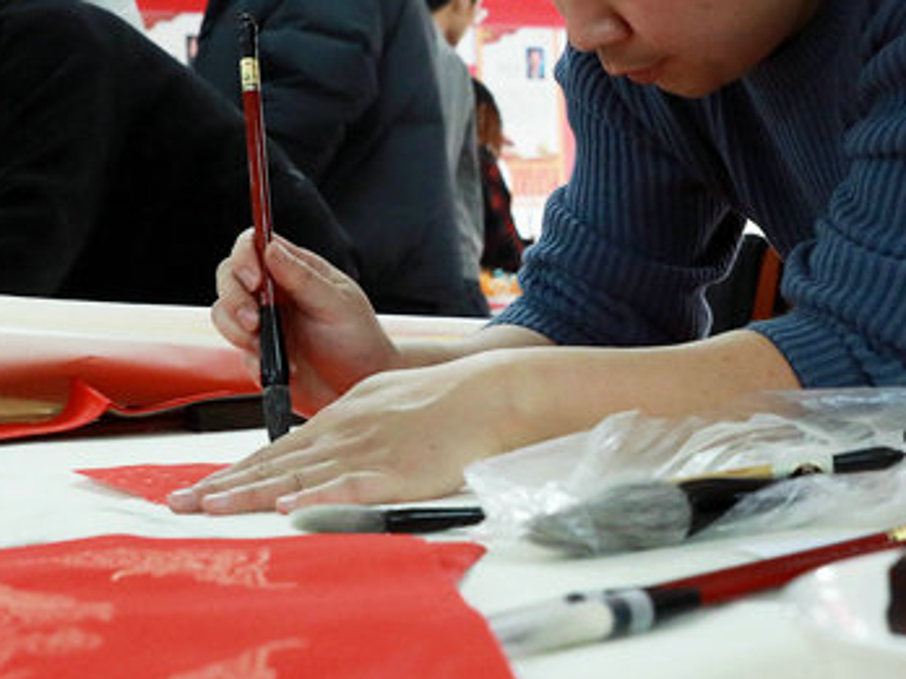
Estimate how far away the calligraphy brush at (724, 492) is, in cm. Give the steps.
Edge pixels: (530, 523), (895, 466)
Actual size across the line of sight: about 15.7 cm
Size in the image = sqrt((895 - 530)^2 + (523 - 466)^2) = 369 px
Focal length: about 1750 px
Distance = focal length * actual size / size in the image = 1750 * 15.7 / 369 = 74.5 cm
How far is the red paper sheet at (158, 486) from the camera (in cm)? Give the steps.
Edge pixels: (77, 471), (219, 467)
Actual size across the line of sight: about 8.7 cm
Size in the image = sqrt((219 - 77)^2 + (471 - 467)^2) = 142 px
Distance = focal length * actual size / size in the image = 1750 * 8.7 / 142 = 107.2 cm
